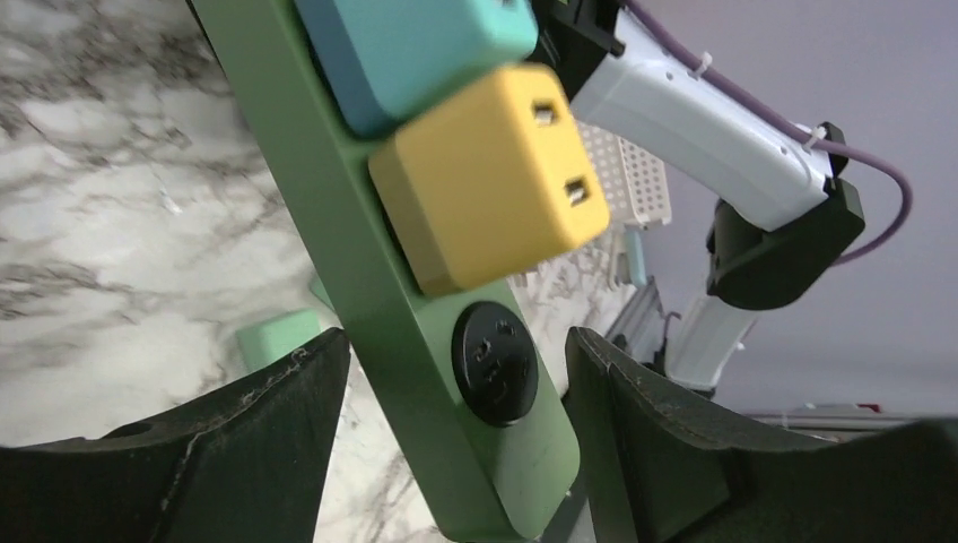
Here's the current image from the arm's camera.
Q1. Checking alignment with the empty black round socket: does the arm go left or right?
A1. right

